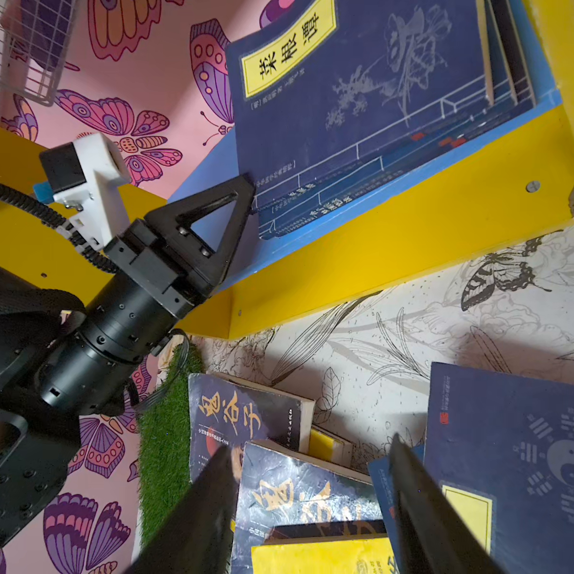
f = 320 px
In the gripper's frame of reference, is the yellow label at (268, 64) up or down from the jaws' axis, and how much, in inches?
4.5 in up.
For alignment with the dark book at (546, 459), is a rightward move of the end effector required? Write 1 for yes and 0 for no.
1
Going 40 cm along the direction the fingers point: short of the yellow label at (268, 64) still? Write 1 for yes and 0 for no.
0
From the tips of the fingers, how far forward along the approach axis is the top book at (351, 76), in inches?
6.2 in.
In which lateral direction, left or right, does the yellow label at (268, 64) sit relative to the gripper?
Left.
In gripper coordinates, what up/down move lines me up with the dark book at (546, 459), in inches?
3.9 in down.
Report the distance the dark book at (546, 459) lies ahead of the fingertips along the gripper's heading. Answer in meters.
0.071 m.
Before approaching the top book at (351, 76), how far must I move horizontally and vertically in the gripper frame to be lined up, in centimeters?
2.7 cm right / 10.2 cm up.
